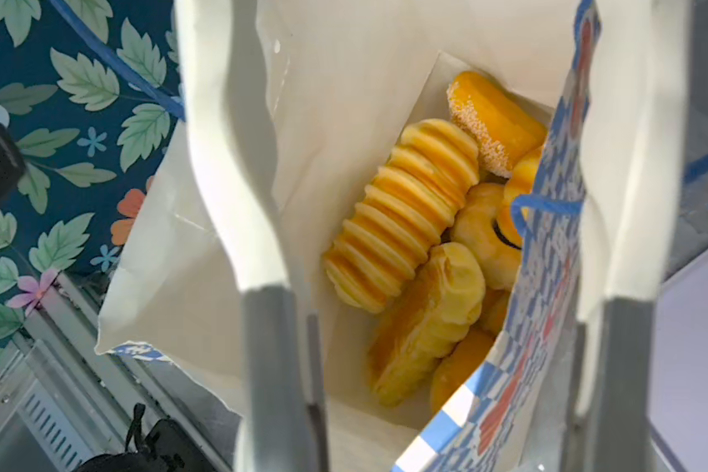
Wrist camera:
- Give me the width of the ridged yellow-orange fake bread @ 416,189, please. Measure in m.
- Approximately 0.063 metres.
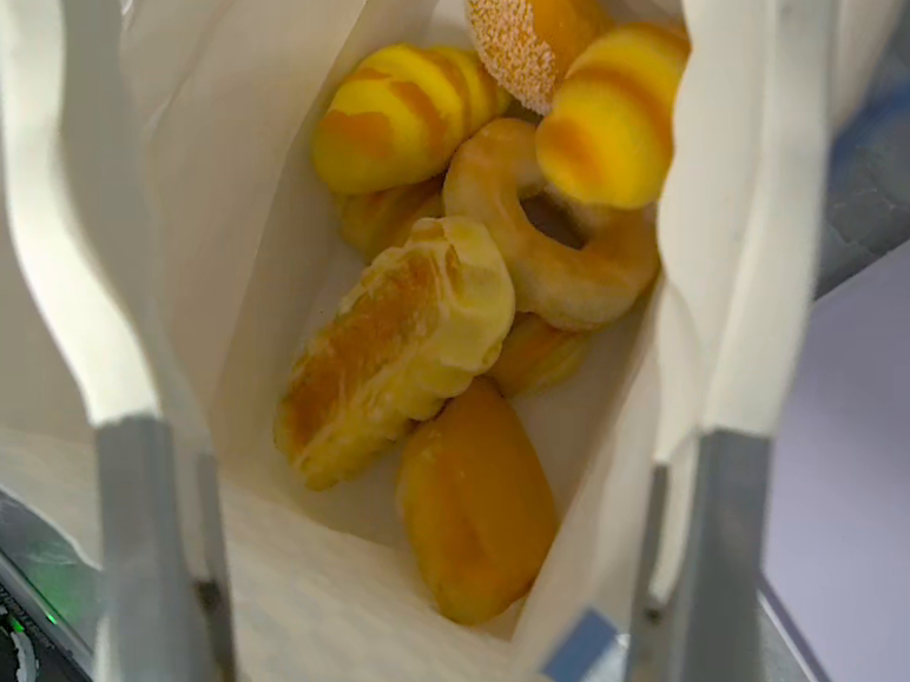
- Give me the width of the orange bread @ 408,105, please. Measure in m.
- Approximately 0.054 metres.
